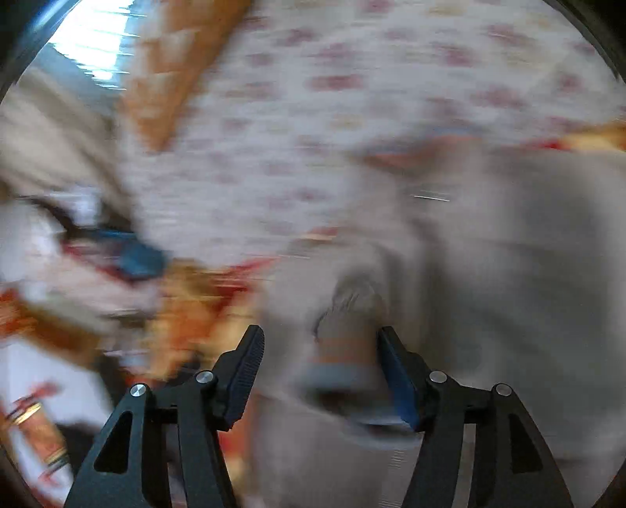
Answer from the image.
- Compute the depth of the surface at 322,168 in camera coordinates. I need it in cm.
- 26.9cm.
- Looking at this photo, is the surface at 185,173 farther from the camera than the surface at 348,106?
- yep
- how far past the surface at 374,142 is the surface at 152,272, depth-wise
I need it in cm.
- By about 72.5cm.
